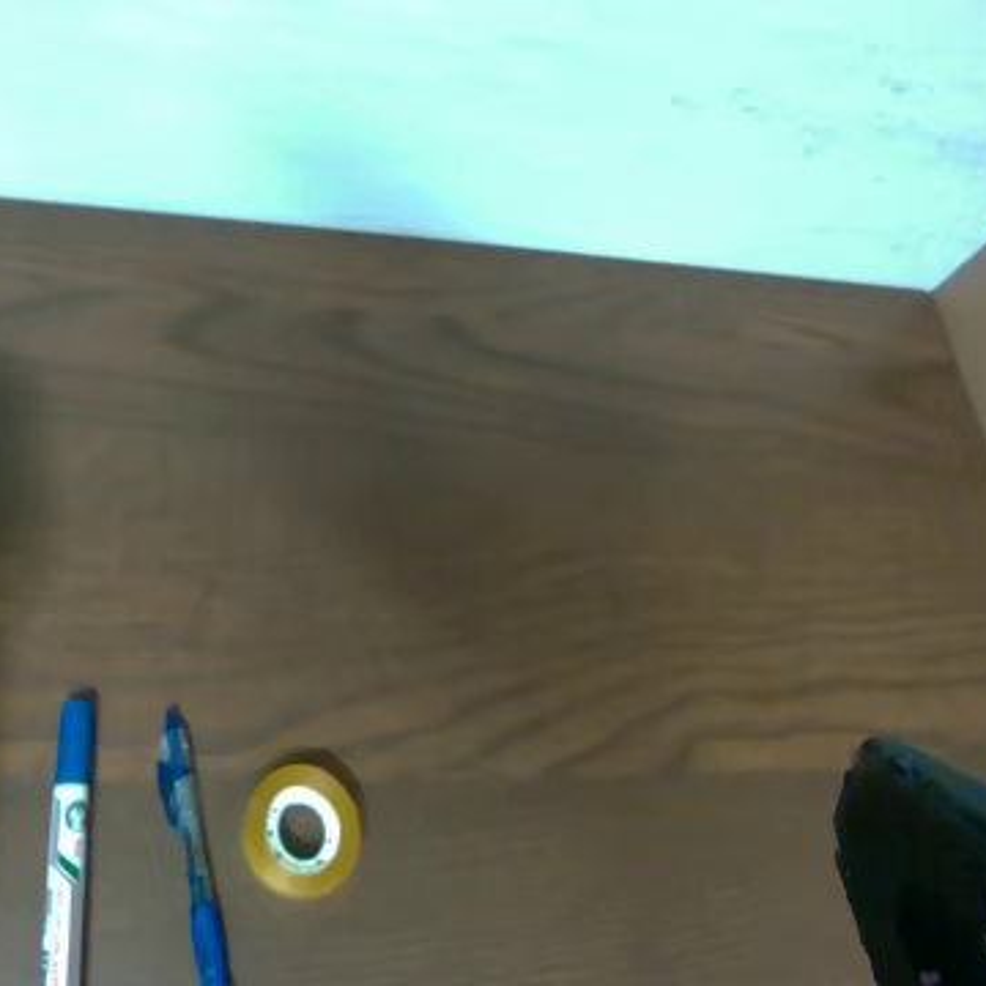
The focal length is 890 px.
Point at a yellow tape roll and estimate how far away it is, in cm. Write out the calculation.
Position in the image: (302, 866)
Endpoints: (302, 765), (302, 896)
Size in the image = 896 − 765 = 131 px
Real size ≈ 5.7 cm
Depth = focal length × real size / size in the image = 890 × 5.7 / 131 = 38.7 cm
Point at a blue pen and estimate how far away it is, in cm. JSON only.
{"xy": [179, 795], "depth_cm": 41.3}
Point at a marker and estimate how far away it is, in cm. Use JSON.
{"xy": [75, 749], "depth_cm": 40.8}
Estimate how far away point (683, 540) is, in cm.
53.4
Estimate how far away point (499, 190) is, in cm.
56.9
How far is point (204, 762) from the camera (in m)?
0.425
